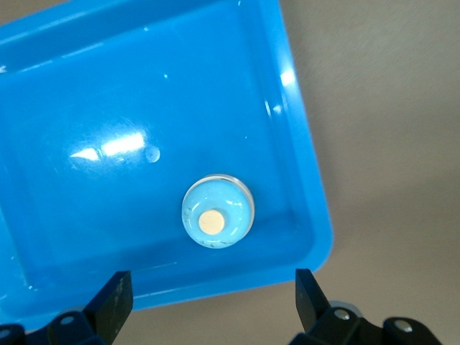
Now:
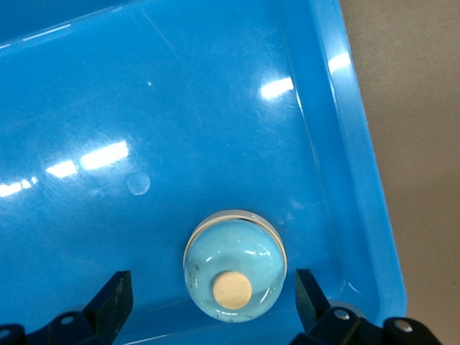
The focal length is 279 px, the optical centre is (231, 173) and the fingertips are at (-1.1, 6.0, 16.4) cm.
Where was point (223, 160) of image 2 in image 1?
[212, 138]
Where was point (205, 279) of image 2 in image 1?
[194, 215]
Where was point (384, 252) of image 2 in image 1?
[317, 203]
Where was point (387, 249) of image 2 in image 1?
[319, 201]
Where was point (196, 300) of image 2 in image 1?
[188, 231]
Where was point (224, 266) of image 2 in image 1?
[206, 208]
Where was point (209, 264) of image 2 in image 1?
[197, 207]
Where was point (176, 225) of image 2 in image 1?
[178, 184]
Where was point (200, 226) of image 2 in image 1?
[194, 184]
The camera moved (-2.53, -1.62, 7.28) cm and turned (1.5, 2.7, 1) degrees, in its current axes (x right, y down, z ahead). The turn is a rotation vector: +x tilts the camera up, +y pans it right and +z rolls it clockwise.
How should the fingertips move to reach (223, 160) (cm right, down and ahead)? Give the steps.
In image 1: (212, 138)
Lens distortion: small
Without the rotation = (212, 138) rotated by (-1.5, -2.7, -1) degrees = (198, 146)
Disparity in x = 198 - 223 = -25 px
Pixels from centre = 198 - 231 = -33 px
Depth = (focal length × move right - pixels from centre × move ahead) / disparity = (279 × (-2.53) - (-33) × 7.28) / (-25) = (-705.87 - (-240.24)) / (-25) = -465.63 / (-25) = 18.6 cm
Right of the camera = (x - centre x) × depth / focal length = (223 - 231) × 18.6 / 279 = -0.5 cm
Down from the camera = (y - centre y) × depth / focal length = (160 - 173) × 18.6 / 279 = -0.9 cm
Offset = (right, down, depth) - fingertips = (-0.5, -0.9, 18.6) - (-1.1, 6.0, 16.4) = (0.6, -6.9, 2.2) cm
Would the fingertips close on that exact spot? no
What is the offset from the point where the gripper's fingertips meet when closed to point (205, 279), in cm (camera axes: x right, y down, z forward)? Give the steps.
In image 1: (194, 215)
Lens distortion: small
Without the rotation = (194, 215) rotated by (-1.5, -2.7, -1) degrees = (181, 224)
Disparity in y = 224 - 279 = -55 px
Pixels from centre = 224 - 173 = 51 px
Depth = (focal length × move down - pixels from centre × move ahead) / disparity = (279 × (-1.62) - 51 × 7.28) / (-55) = (-451.98 - 371.28) / (-55) = -823.26 / (-55) = 15.0 cm
Right of the camera = (x - centre x) × depth / focal length = (205 - 231) × 15.0 / 279 = -1.4 cm
Down from the camera = (y - centre y) × depth / focal length = (279 - 173) × 15.0 / 279 = 5.7 cm
Offset = (right, down, depth) - fingertips = (-1.4, 5.7, 15.0) - (-1.1, 6.0, 16.4) = (-0.3, -0.3, -1.4) cm
Would the fingertips close on that exact spot? yes
